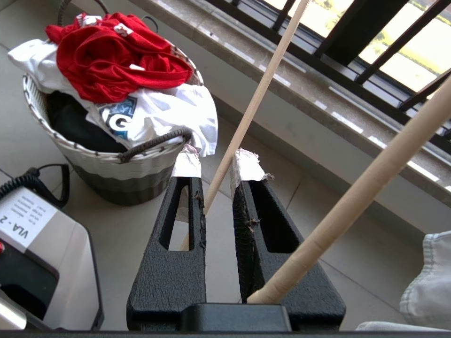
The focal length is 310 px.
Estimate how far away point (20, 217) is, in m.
0.586
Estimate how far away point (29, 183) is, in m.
0.615
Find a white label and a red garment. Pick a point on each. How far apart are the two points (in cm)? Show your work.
White label: at (18, 218), depth ≈ 58.4 cm
Red garment: at (100, 50), depth ≈ 57.2 cm
Offset across the image ≈ 35.5 cm
Depth offset = 58.4 - 57.2 = 1.2 cm
Straight-line distance = √(offset across the image² + depth offset²) = √(35.5² + 1.2²) = 35.5 cm
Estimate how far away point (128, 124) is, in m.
0.587
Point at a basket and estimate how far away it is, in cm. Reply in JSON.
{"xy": [127, 176], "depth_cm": 65.2}
